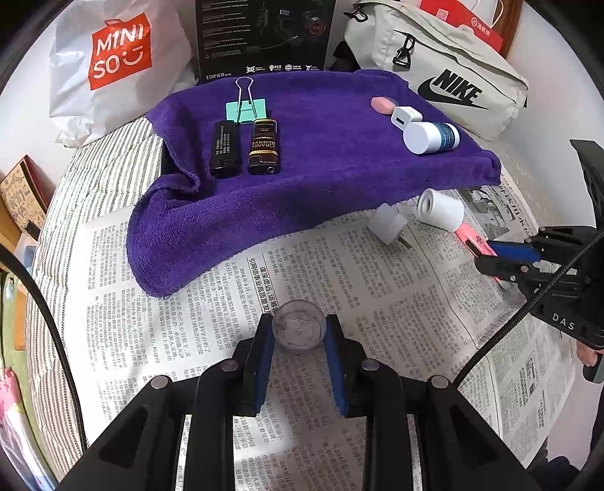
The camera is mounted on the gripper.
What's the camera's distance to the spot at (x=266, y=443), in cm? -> 9.2
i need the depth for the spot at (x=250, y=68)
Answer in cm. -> 26.8
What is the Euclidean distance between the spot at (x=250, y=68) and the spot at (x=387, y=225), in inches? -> 13.4
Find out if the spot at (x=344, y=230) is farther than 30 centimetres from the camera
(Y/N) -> N
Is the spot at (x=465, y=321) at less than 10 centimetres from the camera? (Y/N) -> N
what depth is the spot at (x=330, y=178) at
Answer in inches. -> 5.2
